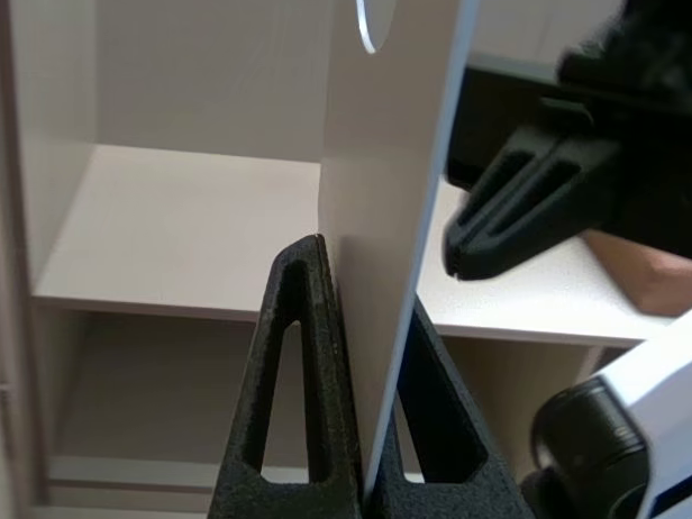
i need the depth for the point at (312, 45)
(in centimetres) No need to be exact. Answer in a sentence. In camera coordinates, the point at (312, 45) has a depth of 119 centimetres.
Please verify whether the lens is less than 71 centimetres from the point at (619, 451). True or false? True.
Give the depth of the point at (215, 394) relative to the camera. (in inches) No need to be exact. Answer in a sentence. The point at (215, 394) has a depth from the camera of 47 inches.
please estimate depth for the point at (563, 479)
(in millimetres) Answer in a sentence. The distance from the camera to the point at (563, 479) is 438 millimetres.
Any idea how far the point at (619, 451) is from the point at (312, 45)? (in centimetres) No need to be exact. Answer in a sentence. The point at (312, 45) lies at a distance from the point at (619, 451) of about 92 centimetres.
